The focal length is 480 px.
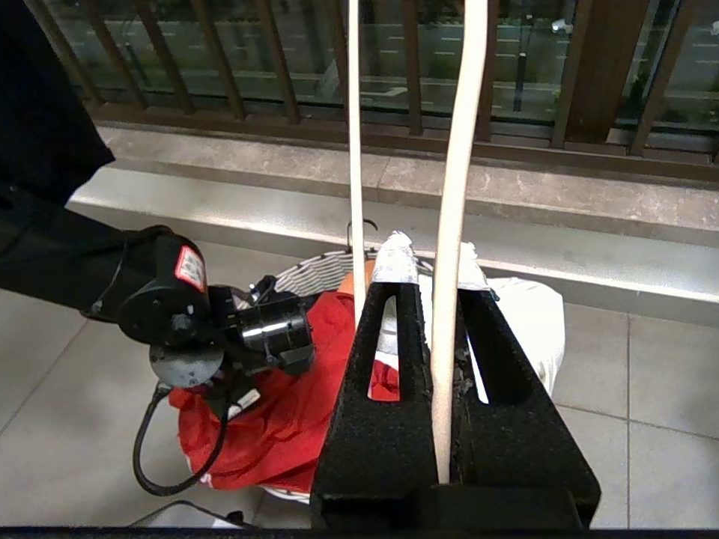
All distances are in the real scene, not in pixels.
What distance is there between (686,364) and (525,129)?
0.508 metres

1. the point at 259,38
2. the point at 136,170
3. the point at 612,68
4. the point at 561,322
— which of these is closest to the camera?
the point at 561,322

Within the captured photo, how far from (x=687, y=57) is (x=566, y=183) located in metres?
0.246

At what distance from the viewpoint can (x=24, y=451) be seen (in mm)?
996

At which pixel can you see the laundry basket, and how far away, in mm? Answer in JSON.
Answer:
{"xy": [316, 268], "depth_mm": 746}

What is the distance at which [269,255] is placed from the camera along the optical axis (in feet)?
3.856

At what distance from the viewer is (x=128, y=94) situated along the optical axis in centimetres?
111.7

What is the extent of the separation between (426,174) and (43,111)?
585mm

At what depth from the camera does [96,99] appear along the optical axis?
1143 millimetres

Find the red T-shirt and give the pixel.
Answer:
[290, 418]

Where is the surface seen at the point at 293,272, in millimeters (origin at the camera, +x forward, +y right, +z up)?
(747, -99, -3)

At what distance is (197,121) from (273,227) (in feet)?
0.896

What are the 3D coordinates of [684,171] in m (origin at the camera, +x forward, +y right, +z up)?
(0.755, 0.519, 0.158)

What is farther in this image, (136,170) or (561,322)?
(136,170)

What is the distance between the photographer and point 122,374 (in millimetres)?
1057

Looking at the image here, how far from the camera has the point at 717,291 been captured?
2.721 feet

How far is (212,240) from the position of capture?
1234 millimetres

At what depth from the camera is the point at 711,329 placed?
86.8 cm

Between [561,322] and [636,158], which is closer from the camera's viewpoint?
[561,322]
